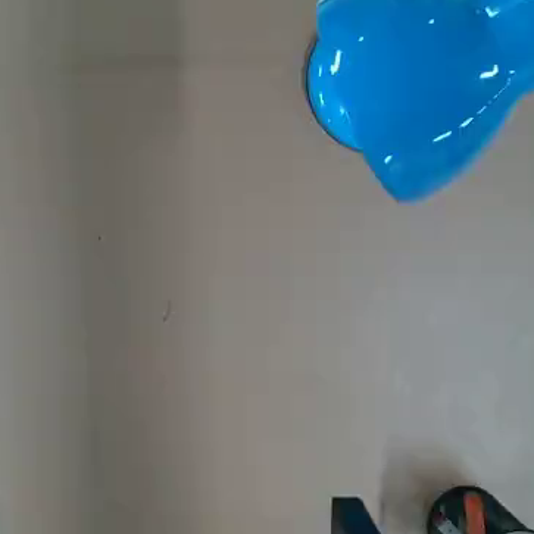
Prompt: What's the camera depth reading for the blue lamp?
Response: Roughly 23.3 centimetres from the viewpoint.

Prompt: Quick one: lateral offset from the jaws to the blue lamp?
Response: Probably 10.0 centimetres to the right.

